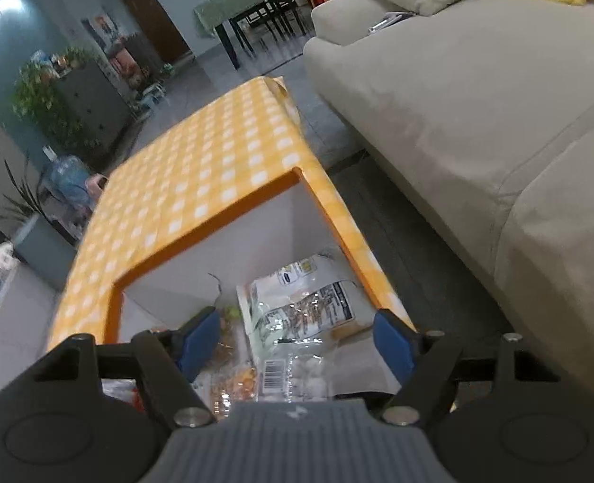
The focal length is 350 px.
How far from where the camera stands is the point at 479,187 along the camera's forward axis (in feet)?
1.318

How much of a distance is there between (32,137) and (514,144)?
308.7 centimetres

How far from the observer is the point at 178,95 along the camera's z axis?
350.1cm

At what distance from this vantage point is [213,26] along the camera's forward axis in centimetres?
268.9

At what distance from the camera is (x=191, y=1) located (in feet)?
12.838

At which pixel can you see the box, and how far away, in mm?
(209, 233), 307 mm

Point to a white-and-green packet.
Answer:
(303, 300)

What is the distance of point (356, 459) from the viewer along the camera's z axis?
4.6 cm

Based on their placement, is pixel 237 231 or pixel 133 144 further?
pixel 133 144

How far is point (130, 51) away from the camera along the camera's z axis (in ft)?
14.008

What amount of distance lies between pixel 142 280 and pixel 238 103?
2.194ft

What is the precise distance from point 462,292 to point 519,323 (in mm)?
301

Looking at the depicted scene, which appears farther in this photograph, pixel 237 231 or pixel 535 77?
pixel 535 77

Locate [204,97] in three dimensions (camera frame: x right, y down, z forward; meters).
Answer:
(-0.817, -1.255, 2.879)

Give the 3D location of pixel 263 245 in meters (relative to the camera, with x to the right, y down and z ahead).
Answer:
(-0.031, 0.004, 0.326)

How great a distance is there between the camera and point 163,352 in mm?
82

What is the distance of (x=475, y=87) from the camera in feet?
1.492

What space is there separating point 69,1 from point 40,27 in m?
1.193

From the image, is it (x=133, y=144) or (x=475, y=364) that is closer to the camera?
(x=475, y=364)
